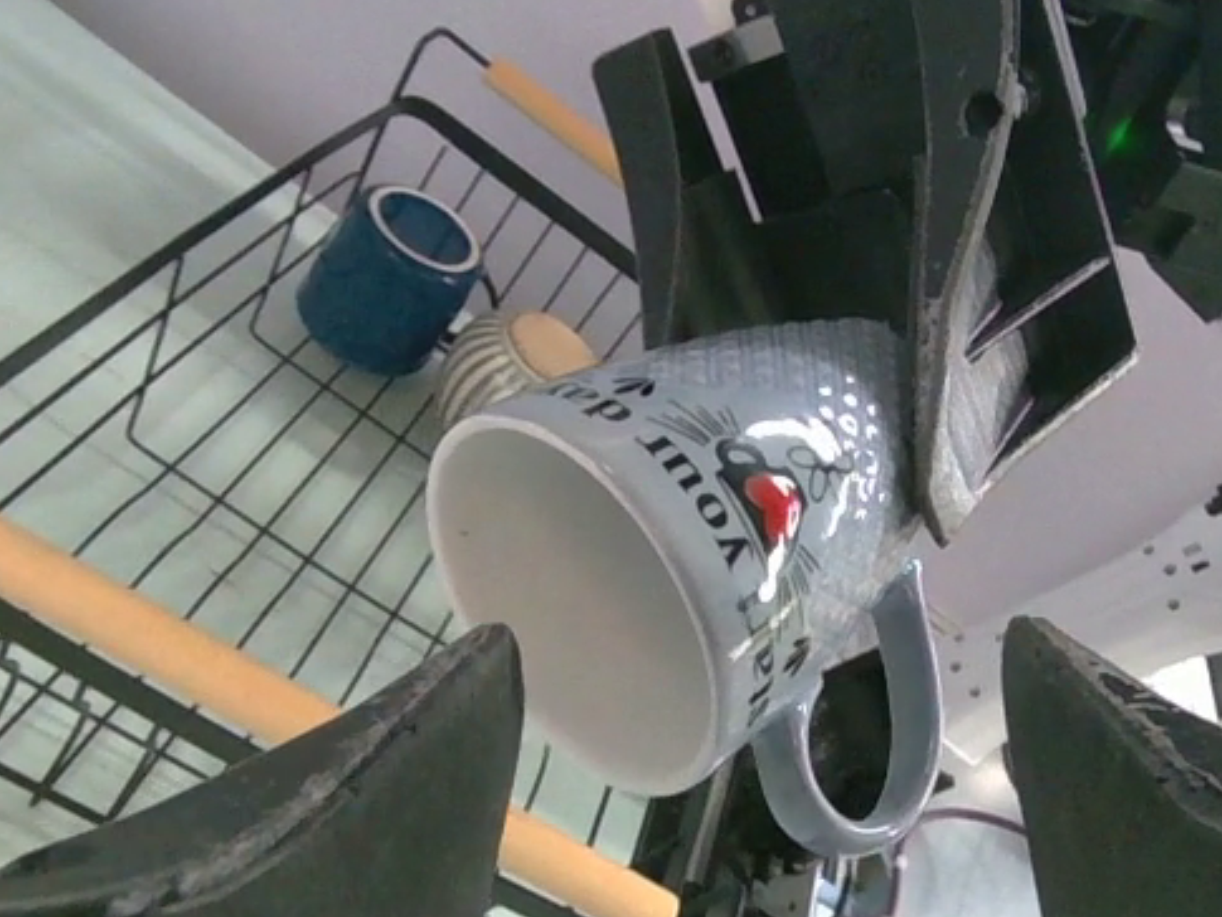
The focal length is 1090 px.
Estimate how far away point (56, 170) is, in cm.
63.8
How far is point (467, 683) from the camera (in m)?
0.12
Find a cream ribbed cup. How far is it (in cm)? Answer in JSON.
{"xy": [517, 358], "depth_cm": 64.7}
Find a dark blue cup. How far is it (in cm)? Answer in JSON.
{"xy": [391, 273], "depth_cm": 62.6}
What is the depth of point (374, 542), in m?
0.62
